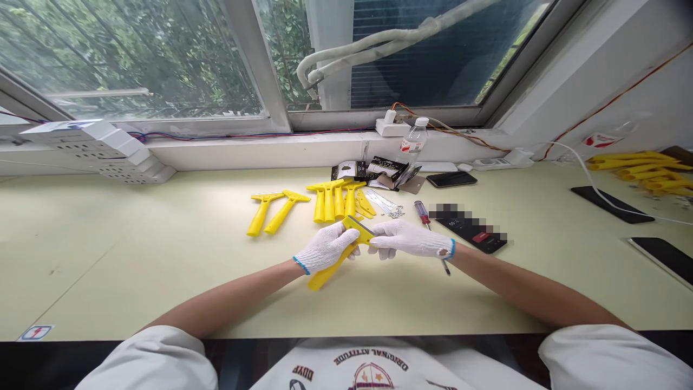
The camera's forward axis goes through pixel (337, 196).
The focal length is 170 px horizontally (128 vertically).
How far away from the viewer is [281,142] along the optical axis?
1.780ft

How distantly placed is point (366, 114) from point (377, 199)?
0.39m

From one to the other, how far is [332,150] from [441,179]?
0.44 metres

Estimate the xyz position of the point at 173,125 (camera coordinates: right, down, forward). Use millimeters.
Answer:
(-542, -311, 569)

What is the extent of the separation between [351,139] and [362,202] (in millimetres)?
277

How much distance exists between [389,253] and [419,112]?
1.986 feet

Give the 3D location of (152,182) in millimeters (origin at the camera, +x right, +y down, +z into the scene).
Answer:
(-665, -64, 619)

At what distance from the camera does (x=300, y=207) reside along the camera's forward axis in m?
0.51

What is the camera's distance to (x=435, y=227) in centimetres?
43.8

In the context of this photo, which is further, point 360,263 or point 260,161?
point 260,161

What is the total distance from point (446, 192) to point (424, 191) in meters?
0.07

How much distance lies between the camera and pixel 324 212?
1.528ft

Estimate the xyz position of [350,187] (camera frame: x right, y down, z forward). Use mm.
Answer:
(42, -34, 547)

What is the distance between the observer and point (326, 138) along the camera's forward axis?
567 millimetres

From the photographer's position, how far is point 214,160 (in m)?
0.63

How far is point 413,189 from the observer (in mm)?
555

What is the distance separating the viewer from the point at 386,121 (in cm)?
53.6

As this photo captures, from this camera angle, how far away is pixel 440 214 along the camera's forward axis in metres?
0.48

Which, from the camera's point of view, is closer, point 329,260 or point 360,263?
point 329,260

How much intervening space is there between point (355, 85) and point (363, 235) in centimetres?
133.4

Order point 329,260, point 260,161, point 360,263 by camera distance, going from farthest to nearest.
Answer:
point 260,161 > point 360,263 > point 329,260

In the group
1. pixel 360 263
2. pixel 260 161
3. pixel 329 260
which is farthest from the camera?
pixel 260 161
